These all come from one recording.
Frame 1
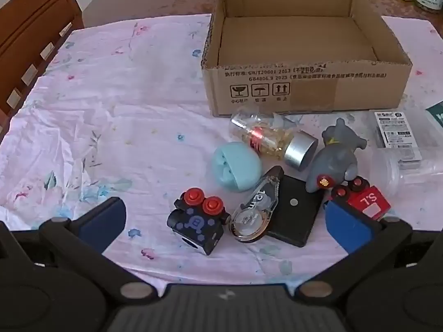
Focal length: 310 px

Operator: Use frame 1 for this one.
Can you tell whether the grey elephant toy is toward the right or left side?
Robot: Right
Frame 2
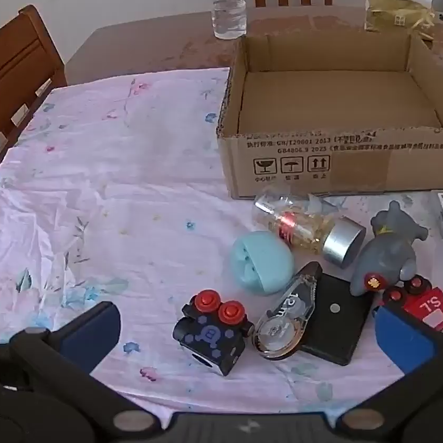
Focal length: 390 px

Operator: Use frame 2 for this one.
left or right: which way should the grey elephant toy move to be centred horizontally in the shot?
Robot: Left
